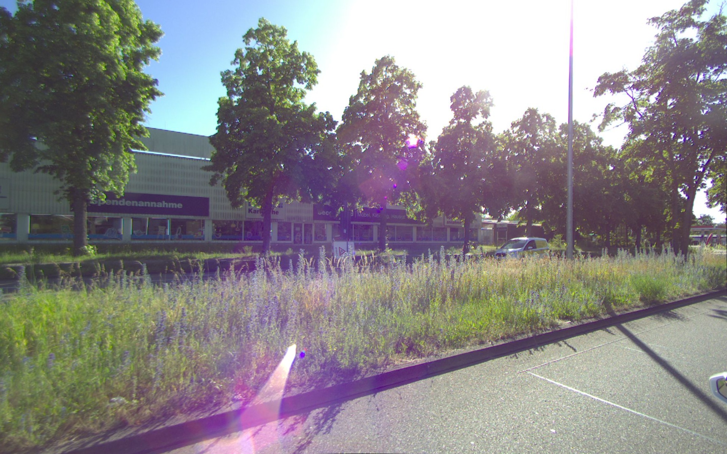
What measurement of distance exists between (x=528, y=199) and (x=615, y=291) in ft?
109

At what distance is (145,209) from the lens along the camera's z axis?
28241 mm

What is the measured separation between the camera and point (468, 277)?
7.08m

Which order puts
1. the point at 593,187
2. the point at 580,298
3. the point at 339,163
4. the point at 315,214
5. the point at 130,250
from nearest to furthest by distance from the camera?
the point at 580,298 < the point at 130,250 < the point at 339,163 < the point at 315,214 < the point at 593,187

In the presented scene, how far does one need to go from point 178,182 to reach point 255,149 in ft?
37.5

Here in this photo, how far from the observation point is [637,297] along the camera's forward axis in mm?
7613

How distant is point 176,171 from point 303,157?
40.7ft

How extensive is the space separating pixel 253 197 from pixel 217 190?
240 inches

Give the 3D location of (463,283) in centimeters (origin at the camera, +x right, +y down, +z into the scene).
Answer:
(182, 97, 697)

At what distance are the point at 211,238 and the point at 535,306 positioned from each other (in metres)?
29.6

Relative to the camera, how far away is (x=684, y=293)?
880 centimetres

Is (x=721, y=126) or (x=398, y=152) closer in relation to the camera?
(x=721, y=126)

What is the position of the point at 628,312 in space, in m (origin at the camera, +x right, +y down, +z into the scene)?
(4.83, 1.47, 6.86)

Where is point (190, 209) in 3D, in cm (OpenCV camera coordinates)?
(-1418, -162, 3005)

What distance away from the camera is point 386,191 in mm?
30644

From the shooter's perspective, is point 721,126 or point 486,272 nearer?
point 486,272

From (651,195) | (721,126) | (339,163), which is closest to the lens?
(721,126)

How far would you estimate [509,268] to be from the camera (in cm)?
819

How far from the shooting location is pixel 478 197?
113 feet

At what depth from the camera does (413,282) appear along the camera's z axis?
6.72m

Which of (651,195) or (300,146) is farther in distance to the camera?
(651,195)

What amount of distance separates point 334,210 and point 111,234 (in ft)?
53.8

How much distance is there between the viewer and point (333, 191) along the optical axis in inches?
1111
